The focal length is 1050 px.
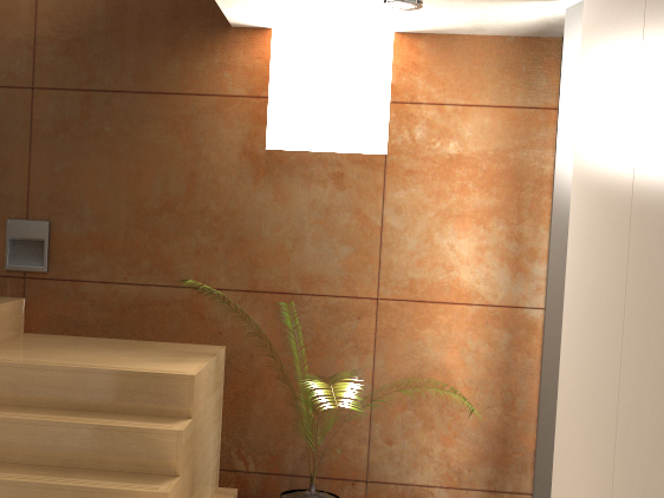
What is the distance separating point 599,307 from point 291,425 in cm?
248

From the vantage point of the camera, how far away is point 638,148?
2771 mm

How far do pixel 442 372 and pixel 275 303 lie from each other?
0.89 metres

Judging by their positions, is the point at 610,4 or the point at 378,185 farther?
the point at 378,185

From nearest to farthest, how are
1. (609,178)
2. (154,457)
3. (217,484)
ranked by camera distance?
(609,178) → (154,457) → (217,484)

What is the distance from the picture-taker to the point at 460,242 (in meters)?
5.21

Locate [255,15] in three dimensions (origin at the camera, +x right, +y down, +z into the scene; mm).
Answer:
(-359, -1092, 4906)

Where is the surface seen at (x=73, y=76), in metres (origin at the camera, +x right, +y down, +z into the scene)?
(-1.31, -0.88, 5.24)

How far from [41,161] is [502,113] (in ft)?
7.59

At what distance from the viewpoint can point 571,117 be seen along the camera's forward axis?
4.24 meters

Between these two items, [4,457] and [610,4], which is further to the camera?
[4,457]

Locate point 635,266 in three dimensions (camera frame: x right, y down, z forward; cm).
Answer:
(76, 4, 273)

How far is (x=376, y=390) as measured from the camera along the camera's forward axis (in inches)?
206

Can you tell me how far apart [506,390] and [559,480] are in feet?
5.66

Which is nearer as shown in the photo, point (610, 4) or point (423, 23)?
point (610, 4)

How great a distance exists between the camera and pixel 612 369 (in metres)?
2.90

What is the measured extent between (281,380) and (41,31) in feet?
7.05

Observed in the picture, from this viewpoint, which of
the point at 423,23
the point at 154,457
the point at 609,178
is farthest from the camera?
the point at 423,23

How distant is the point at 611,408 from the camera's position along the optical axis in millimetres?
2884

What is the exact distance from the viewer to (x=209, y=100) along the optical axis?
5224 mm

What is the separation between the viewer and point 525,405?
17.1ft

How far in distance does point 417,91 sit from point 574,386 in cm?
222

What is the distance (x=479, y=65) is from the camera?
17.0ft
